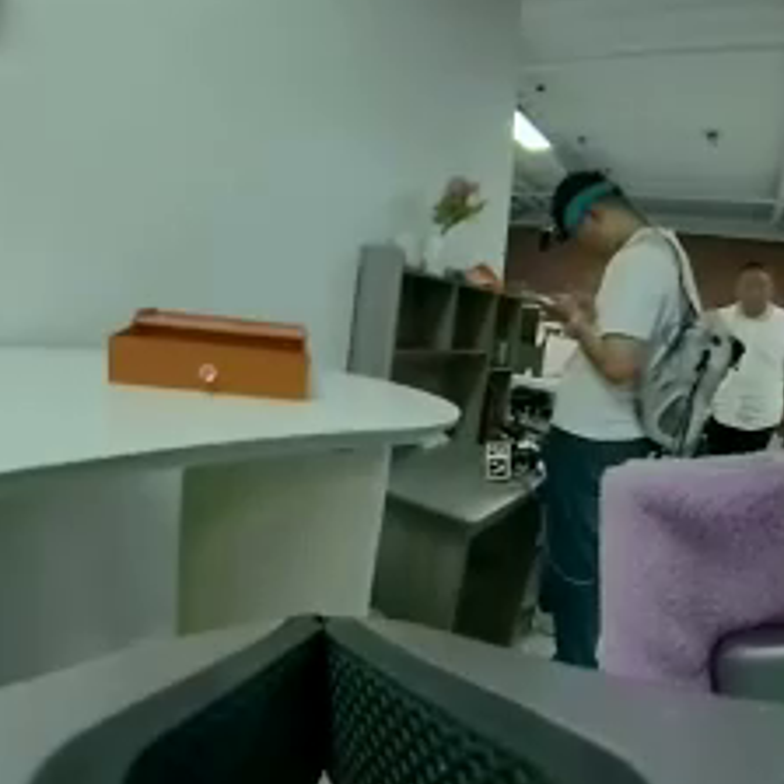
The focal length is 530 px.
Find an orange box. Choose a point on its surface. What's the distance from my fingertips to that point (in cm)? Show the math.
Where the fingertips would meet: pixel (355, 609), depth ≈ 11.0 cm
Orange box: pixel (215, 351), depth ≈ 60.5 cm
Ahead = object depth - fingertip depth = 60.5 - 11.0 = 49.5 cm
Right of the fingertips ≈ -12.7 cm
Down from the fingertips ≈ -6.9 cm
Straight-line distance = √(ahead² + right² + down²) = √(49.5² + (-12.7)² + (-6.9)²) = 51.6 cm
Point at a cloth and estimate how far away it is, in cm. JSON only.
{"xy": [708, 554], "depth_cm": 11.5}
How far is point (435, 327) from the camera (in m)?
1.585
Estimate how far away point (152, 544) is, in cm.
103.5
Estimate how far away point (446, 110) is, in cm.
161.2
